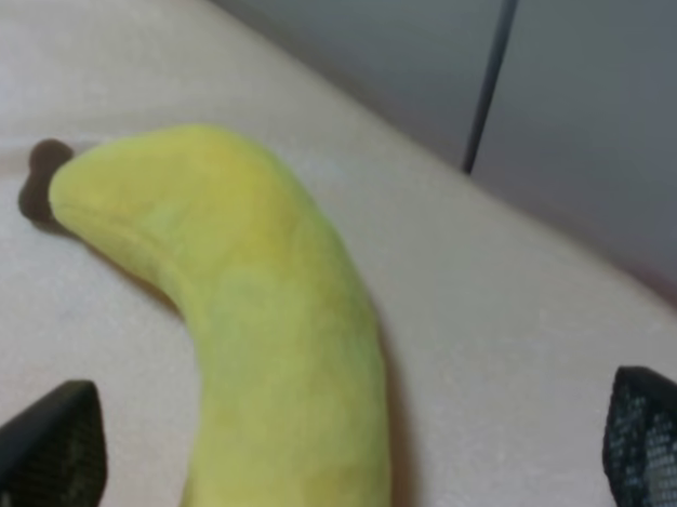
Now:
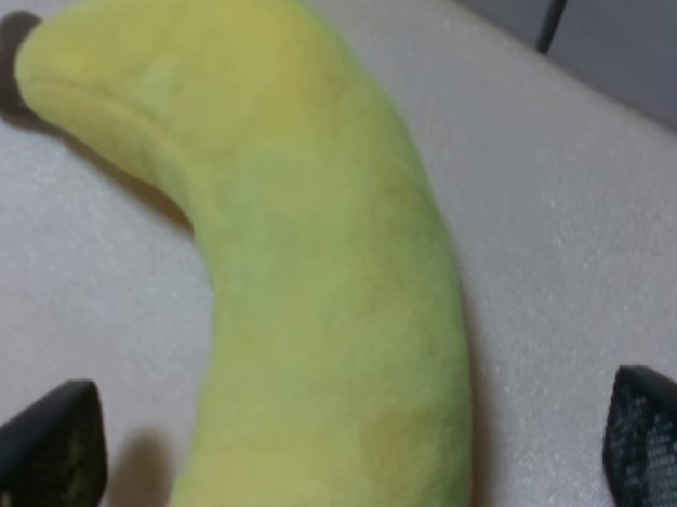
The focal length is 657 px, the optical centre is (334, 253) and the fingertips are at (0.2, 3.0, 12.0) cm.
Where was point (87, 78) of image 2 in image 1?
[107, 210]
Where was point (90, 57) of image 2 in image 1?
[110, 195]
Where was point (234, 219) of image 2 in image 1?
[216, 323]
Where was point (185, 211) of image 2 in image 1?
[180, 309]
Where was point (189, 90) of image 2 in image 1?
[186, 228]
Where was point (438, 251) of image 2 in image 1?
[364, 344]
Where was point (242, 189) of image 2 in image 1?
[224, 304]
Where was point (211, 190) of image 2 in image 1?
[201, 302]
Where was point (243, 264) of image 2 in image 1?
[225, 359]
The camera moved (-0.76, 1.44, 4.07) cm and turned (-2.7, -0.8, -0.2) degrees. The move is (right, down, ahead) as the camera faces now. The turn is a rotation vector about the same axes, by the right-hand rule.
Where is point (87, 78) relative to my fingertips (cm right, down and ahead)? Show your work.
In image 1: (107, 210)
Lens distortion: small
With the camera's turn undone = (107, 210) rotated by (2.7, 0.8, 0.2) degrees = (116, 178)
Disparity in y = 178 - 78 = 100 px
Pixels from centre = 178 - 253 = -75 px
Depth = (focal length · move down - pixels from centre · move ahead) / disparity = (657 · 1.44 - (-75) · 4.07) / 100 = (946.08 - (-305.25)) / 100 = 1251.33 / 100 = 12.5 cm
Right of the camera = (x - centre x) · depth / focal length = (87 - 334) · 12.5 / 657 = -4.7 cm
Down from the camera = (y - centre y) · depth / focal length = (78 - 253) · 12.5 / 657 = -3.3 cm
Offset = (right, down, depth) - fingertips = (-4.7, -3.3, 12.5) - (0.2, 3.0, 12.0) = (-4.9, -6.3, 0.5) cm
Between the fingers? no
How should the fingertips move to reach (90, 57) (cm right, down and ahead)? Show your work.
In image 1: (110, 195)
Lens distortion: small
With the camera's turn undone = (110, 195) rotated by (2.7, 0.8, 0.2) degrees = (119, 163)
Disparity in y = 163 - 57 = 106 px
Pixels from centre = 163 - 253 = -90 px
Depth = (focal length · move down - pixels from centre · move ahead) / disparity = (657 · 1.44 - (-90) · 4.07) / 106 = (946.08 - (-366.3)) / 106 = 1312.38 / 106 = 12.4 cm
Right of the camera = (x - centre x) · depth / focal length = (90 - 334) · 12.4 / 657 = -4.6 cm
Down from the camera = (y - centre y) · depth / focal length = (57 - 253) · 12.4 / 657 = -3.7 cm
Offset = (right, down, depth) - fingertips = (-4.6, -3.7, 12.4) - (0.2, 3.0, 12.0) = (-4.8, -6.7, 0.4) cm
Between the fingers? no
